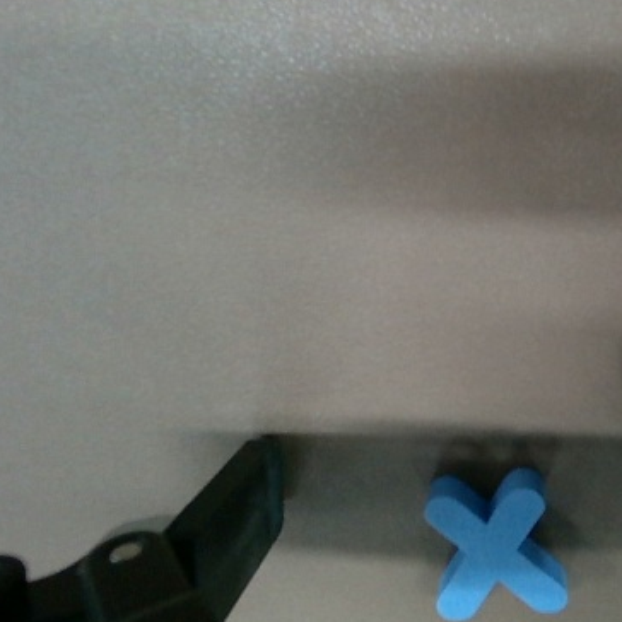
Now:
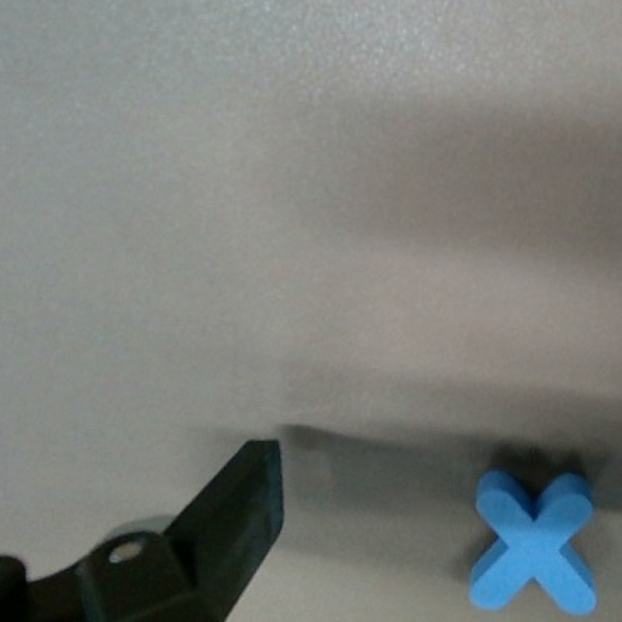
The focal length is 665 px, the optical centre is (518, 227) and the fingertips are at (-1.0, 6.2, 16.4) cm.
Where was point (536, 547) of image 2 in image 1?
[494, 550]
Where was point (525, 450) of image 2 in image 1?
[472, 448]
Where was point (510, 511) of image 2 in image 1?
[460, 518]
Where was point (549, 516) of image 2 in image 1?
[501, 517]
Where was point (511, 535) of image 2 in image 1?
[467, 542]
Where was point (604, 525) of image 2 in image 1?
[565, 516]
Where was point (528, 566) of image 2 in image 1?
[490, 571]
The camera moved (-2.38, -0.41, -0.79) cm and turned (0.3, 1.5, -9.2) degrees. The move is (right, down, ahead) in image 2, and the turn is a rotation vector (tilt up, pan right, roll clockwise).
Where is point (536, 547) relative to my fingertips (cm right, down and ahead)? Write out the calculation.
Match in image 1: (494, 550)
Lens distortion: small
With the camera's turn undone = (494, 550) rotated by (-0.3, -1.5, 9.2) degrees = (425, 546)
Disparity in x = 425 - 536 = -111 px
Pixels from centre = 425 - 518 = -93 px
Depth = (focal length * move right - pixels from centre * move ahead) / disparity = (665 * (-2.38) - (-93) * (-0.79)) / (-111) = (-1582.7 - 73.47) / (-111) = -1656.17 / (-111) = 14.9 cm
Right of the camera = (x - centre x) * depth / focal length = (536 - 518) * 14.9 / 665 = 0.4 cm
Down from the camera = (y - centre y) * depth / focal length = (547 - 227) * 14.9 / 665 = 7.2 cm
Offset = (right, down, depth) - fingertips = (0.4, 7.2, 14.9) - (-1.0, 6.2, 16.4) = (1.4, 1.0, -1.5) cm
Would the fingertips close on that exact spot? yes
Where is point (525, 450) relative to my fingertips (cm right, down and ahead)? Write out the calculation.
Match in image 1: (472, 448)
Lens distortion: small
With the camera's turn undone = (472, 448) rotated by (-0.3, -1.5, 9.2) degrees = (419, 441)
Disparity in x = 419 - 525 = -106 px
Pixels from centre = 419 - 518 = -99 px
Depth = (focal length * move right - pixels from centre * move ahead) / disparity = (665 * (-2.38) - (-99) * (-0.79)) / (-106) = (-1582.7 - 78.21) / (-106) = -1660.91 / (-106) = 15.7 cm
Right of the camera = (x - centre x) * depth / focal length = (525 - 518) * 15.7 / 665 = 0.2 cm
Down from the camera = (y - centre y) * depth / focal length = (450 - 227) * 15.7 / 665 = 5.3 cm
Offset = (right, down, depth) - fingertips = (0.2, 5.3, 15.7) - (-1.0, 6.2, 16.4) = (1.2, -0.9, -0.7) cm
Would the fingertips close on that exact spot? yes
